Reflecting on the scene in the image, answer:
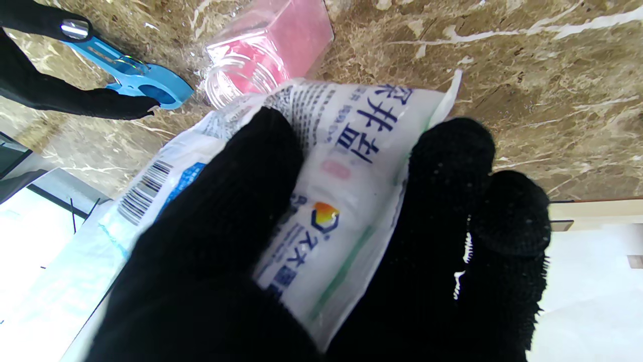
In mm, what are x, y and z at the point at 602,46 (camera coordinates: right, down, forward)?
(231, -116, 224)

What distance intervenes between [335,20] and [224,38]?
120 mm

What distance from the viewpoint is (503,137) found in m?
0.319

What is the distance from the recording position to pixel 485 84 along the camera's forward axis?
27.4cm

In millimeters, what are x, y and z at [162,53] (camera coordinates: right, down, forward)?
(-196, -158, 326)

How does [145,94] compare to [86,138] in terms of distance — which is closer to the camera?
[145,94]

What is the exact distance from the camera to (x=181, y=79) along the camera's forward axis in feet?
1.159

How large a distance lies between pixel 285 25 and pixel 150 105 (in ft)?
0.613

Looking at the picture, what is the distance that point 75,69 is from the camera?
38.5cm

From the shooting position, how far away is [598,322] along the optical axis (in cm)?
34.5

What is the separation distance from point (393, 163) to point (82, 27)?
30.0 centimetres

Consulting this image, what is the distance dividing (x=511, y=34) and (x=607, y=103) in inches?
5.03

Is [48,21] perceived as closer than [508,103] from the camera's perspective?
Yes

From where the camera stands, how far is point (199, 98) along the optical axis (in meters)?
0.373

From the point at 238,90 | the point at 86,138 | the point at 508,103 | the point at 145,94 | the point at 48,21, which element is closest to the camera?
the point at 238,90

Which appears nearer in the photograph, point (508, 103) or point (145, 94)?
point (508, 103)

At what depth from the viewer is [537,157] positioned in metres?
0.332

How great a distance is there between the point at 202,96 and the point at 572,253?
581 mm

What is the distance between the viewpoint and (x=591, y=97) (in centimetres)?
26.0

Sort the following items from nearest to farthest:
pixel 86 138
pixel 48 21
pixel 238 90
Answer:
pixel 238 90
pixel 48 21
pixel 86 138

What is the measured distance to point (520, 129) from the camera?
30.6 centimetres

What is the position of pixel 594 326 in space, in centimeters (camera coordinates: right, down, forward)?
(34.5, 18.1, 34.5)

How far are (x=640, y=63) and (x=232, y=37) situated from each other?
33.2 centimetres
